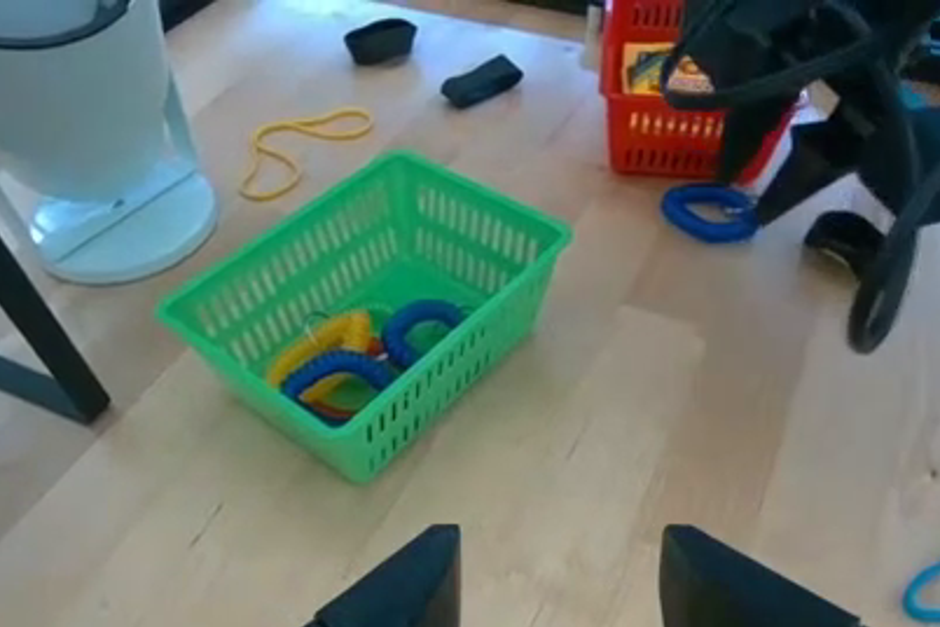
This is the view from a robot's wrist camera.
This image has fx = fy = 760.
Euclidean distance to the red basket at [660, 139] from fingertips (inches): 15.4
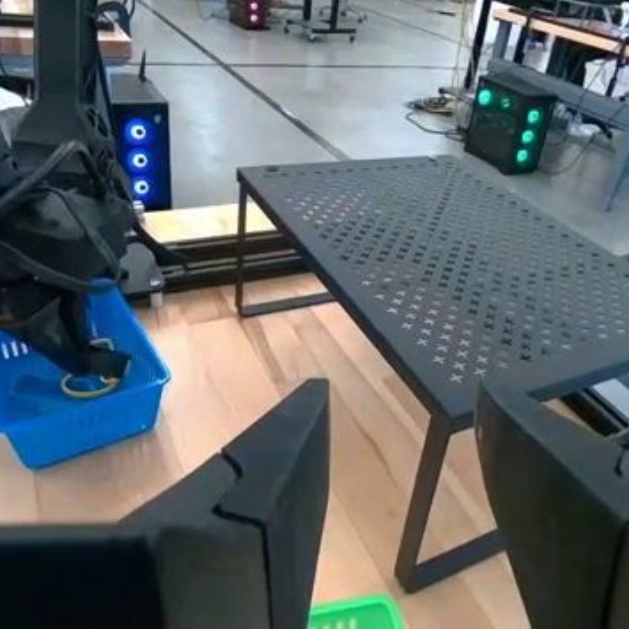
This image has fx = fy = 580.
Euclidean distance to the green basket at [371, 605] from fingertips (inches): 8.9
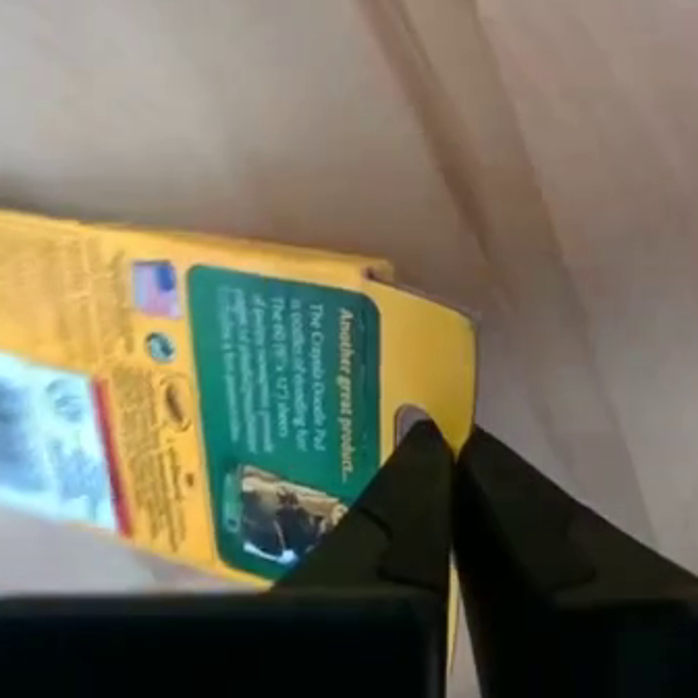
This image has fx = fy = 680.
Euclidean distance to the yellow-green crayon box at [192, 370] from fingertips (inches): 2.2
